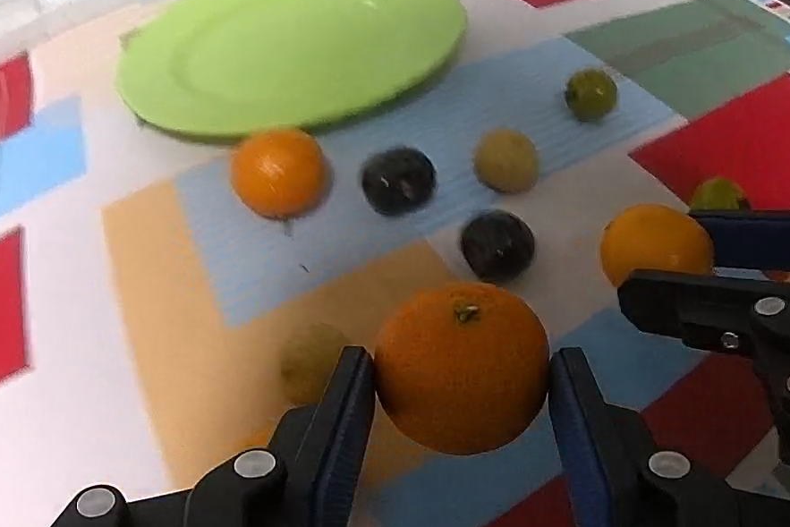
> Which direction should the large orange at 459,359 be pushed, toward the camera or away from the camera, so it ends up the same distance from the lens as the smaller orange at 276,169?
away from the camera
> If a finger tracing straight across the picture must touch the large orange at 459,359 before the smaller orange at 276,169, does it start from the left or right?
right
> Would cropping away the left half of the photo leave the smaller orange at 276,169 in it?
no
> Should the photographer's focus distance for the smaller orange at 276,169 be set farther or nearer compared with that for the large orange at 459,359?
farther
